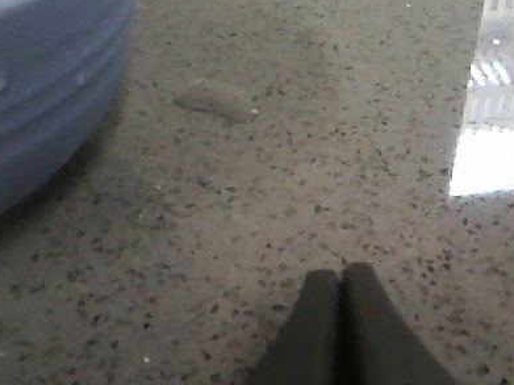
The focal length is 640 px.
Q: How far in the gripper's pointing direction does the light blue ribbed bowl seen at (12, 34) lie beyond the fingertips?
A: ~2.9 centimeters.
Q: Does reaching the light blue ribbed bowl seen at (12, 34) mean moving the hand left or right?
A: Left.
